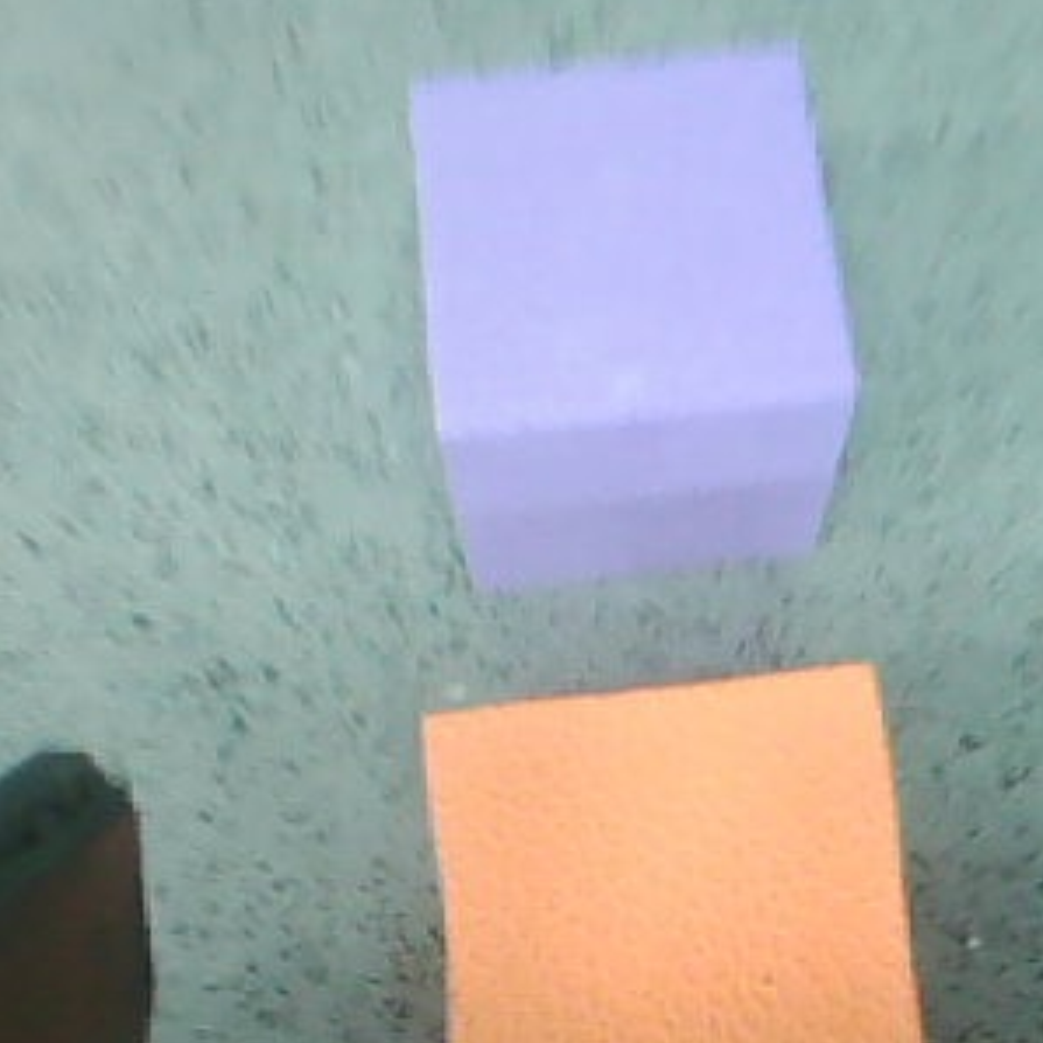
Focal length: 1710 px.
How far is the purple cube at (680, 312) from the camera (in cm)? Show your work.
Physical size ≈ 6.1 cm
Edge pixels: (427, 338), (842, 297)
Size in pixels = √((842 − 427)² + (338 − 297)²) = 417 px
Distance = focal length × physical size / size in pixels = 1710 × 6.1 / 417 = 25.0 cm
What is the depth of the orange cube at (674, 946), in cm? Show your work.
Physical size ≈ 5.6 cm
Edge pixels: (449, 973), (908, 919)
Size in pixels = √((908 − 449)² + (973 − 919)²) = 462 px
Distance = focal length × physical size / size in pixels = 1710 × 5.6 / 462 = 20.7 cm
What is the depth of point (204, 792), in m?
0.279
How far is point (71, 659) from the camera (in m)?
0.289
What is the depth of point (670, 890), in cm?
21.3
